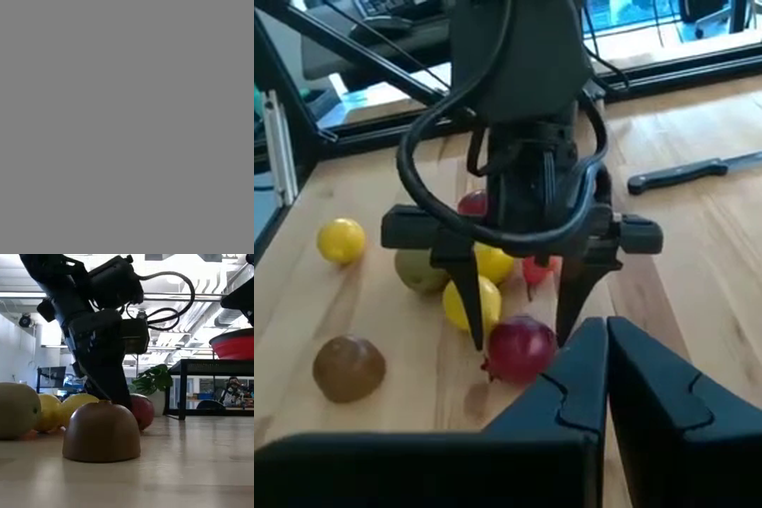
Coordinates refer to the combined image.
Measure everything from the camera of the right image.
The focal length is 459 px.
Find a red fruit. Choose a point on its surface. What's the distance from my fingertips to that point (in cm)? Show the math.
Where the fingertips would meet: at (612, 330), depth ≈ 10.9 cm
Red fruit: at (519, 346), depth ≈ 30.6 cm
Forward = object depth - fingertip depth = 30.6 - 10.9 = 19.7 cm
Right of the fingertips ≈ -4.2 cm
Down from the fingertips ≈ 4.4 cm
Straight-line distance = √(forward² + right² + down²) = √(19.7² + (-4.2)² + 4.4²) = 20.6 cm
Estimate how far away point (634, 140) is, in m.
0.560
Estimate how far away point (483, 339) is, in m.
0.335
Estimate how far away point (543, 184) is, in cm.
24.2
